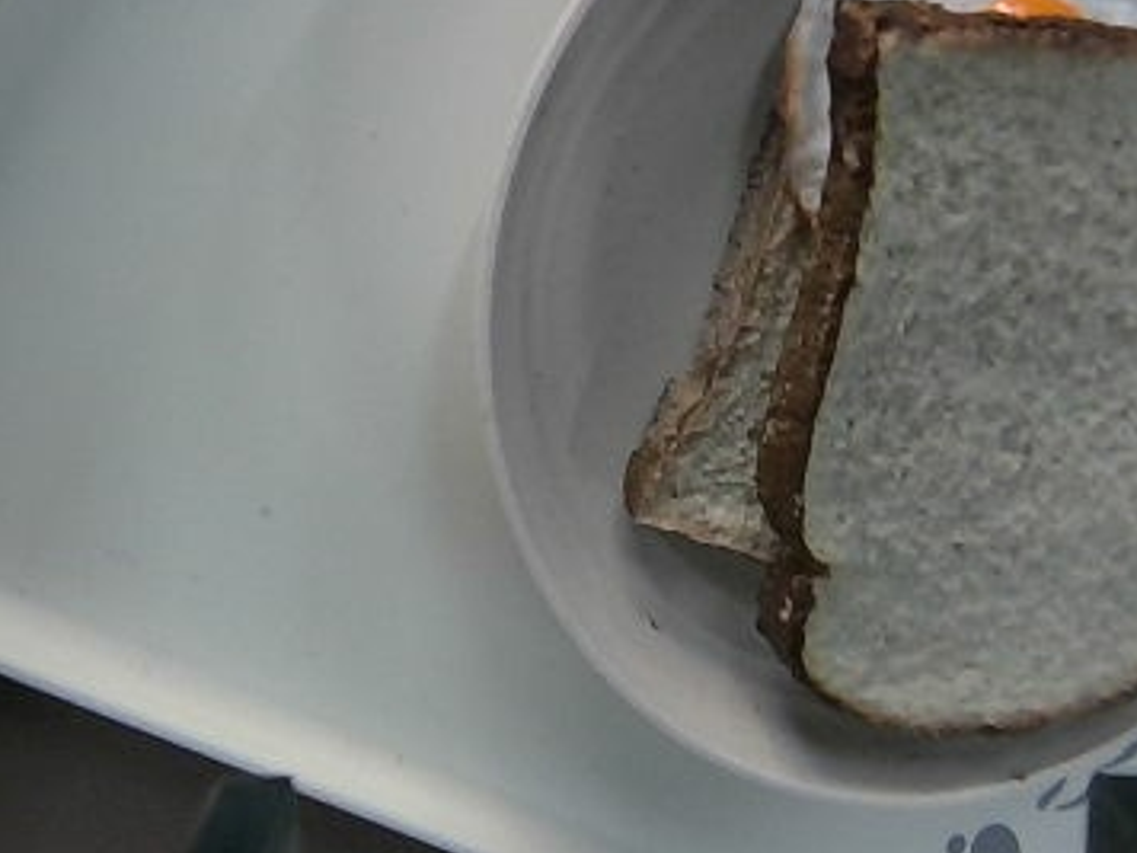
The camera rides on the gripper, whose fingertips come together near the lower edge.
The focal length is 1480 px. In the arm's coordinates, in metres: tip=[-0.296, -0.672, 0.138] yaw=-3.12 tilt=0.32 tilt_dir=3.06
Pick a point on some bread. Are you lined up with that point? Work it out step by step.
Bread: pixel (1061, 292)
Spot straight below the gripper: (416, 510)
Gap right in the image ≈ 0.100 m
Gap up in the image ≈ 0.044 m
Image right, in the arm's axes = (cos(yaw), sin(yaw)) = (cos(-3.12), sin(-3.12)) = (-1.000, -0.022)
Image up, in the arm's axes = (-sin(yaw), cos(yaw)) = (0.022, -1.000)
Move = gap right × image right + gap up × image up = 0.100 × (-1.000, -0.022) + 0.044 × (0.022, -1.000) = (-0.099, -0.046) m
New position = tip + move = (-0.296, -0.672) + (-0.099, -0.046) = (-0.395, -0.718) m
Distance to move = √((-0.099)² + (-0.046)²) = 0.109 m
Lined up (within 0.02 m)? 0.109 ≥ 0.02, so no
